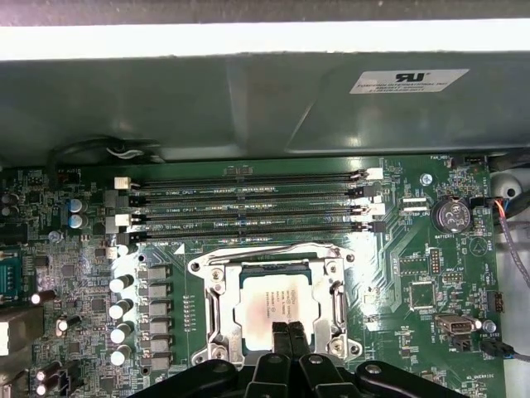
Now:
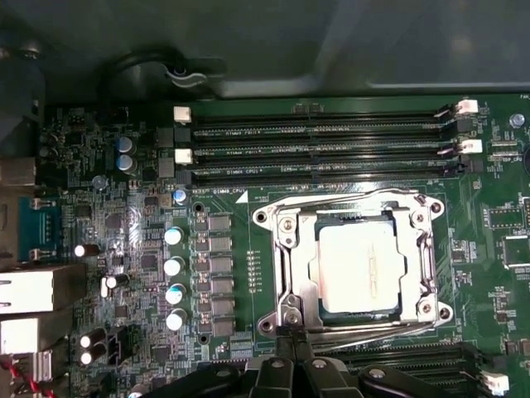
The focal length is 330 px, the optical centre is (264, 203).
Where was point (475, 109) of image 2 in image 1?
[381, 175]
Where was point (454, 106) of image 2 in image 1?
[363, 172]
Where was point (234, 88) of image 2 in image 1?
[172, 153]
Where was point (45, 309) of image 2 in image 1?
[2, 354]
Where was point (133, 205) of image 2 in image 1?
[85, 255]
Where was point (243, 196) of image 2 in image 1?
[180, 248]
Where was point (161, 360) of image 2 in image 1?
[108, 389]
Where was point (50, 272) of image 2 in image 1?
[6, 322]
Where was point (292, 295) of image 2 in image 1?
[220, 335]
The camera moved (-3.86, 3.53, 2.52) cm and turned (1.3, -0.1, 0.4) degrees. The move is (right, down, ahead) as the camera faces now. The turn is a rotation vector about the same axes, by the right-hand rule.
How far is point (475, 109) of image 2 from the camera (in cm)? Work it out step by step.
In image 1: (381, 175)
Lens distortion: small
Without the rotation = (381, 175) rotated by (-1.3, 0.1, -0.4) degrees = (381, 182)
Shift in x = 381 - 475 = -94 px
Pixels from centre = 381 - 264 = 117 px
Depth = (focal length × move right - pixels from centre × move ahead) / shift = (330 × (-3.86) - 117 × 2.52) / (-94) = (-1273.8 - 294.84) / (-94) = -1568.64 / (-94) = 16.7 cm
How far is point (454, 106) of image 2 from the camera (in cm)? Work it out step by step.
In image 1: (363, 172)
Lens distortion: small
Without the rotation = (363, 172) rotated by (-1.3, 0.1, -0.4) degrees = (363, 179)
Shift in x = 363 - 454 = -91 px
Pixels from centre = 363 - 264 = 99 px
Depth = (focal length × move right - pixels from centre × move ahead) / shift = (330 × (-3.86) - 99 × 2.52) / (-91) = (-1273.8 - 249.48) / (-91) = -1523.28 / (-91) = 16.7 cm
